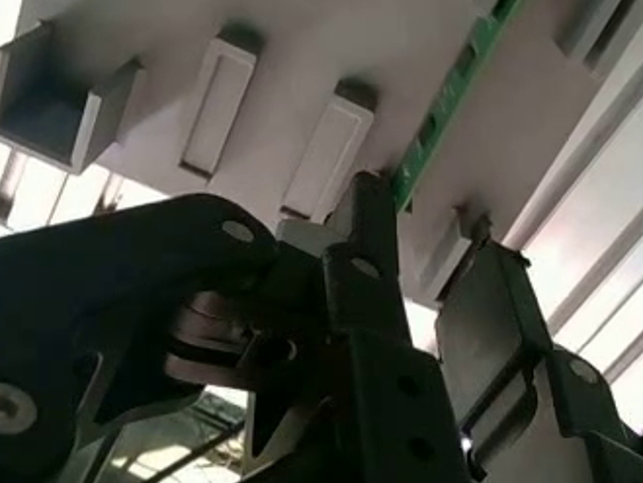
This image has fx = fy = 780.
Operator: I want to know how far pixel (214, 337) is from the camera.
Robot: approximately 4.3 in
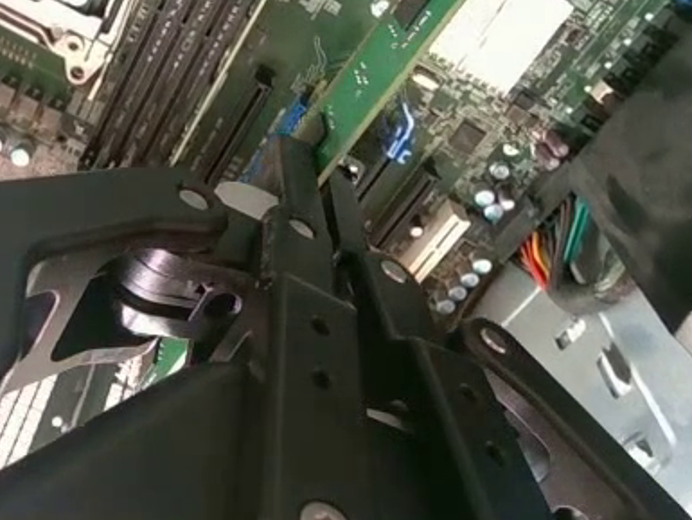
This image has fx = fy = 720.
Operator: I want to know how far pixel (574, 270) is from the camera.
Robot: approximately 11.4 in
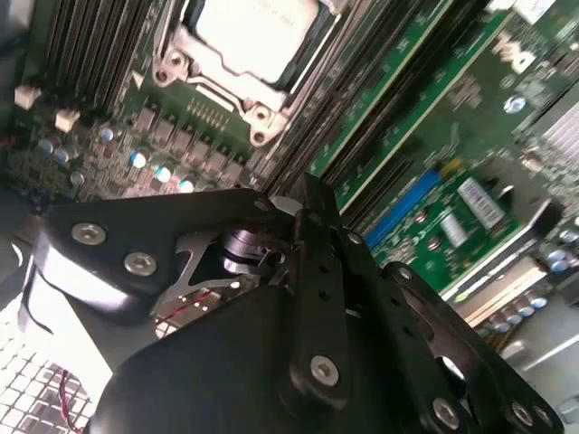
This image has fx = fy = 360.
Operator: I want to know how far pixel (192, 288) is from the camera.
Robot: approximately 4.0 in
